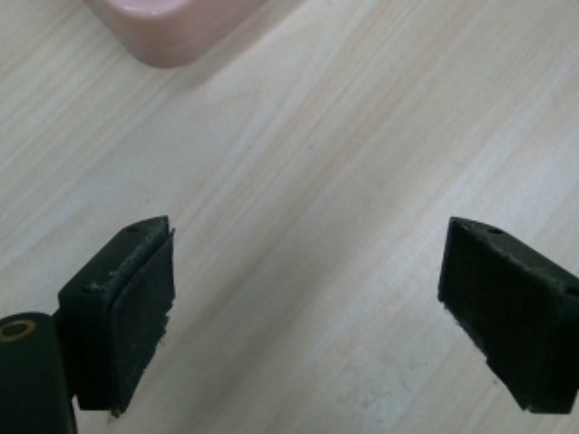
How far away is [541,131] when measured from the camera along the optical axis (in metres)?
0.176

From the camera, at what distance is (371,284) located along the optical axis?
163mm

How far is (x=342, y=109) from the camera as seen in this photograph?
0.169 meters

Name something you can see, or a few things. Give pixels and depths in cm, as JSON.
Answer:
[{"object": "pink dish", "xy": [169, 22], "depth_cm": 13.7}]

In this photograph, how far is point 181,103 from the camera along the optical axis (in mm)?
163

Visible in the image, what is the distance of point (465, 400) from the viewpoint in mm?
162

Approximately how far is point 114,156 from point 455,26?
15.9cm

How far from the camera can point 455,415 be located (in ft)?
0.527

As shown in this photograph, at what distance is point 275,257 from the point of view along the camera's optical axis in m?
0.160

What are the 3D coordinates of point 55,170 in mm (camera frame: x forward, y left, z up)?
(156, 96, 19)

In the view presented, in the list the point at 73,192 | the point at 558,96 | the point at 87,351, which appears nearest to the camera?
the point at 87,351

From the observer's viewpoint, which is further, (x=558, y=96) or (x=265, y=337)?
(x=558, y=96)

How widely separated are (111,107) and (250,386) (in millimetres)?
127

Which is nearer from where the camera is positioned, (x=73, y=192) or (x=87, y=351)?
(x=87, y=351)

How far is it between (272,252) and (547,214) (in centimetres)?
11.9

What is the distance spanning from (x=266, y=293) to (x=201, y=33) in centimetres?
10.6

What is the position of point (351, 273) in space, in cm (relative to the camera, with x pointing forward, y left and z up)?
(16.2, -2.5, -2.3)

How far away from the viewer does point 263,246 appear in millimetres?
160
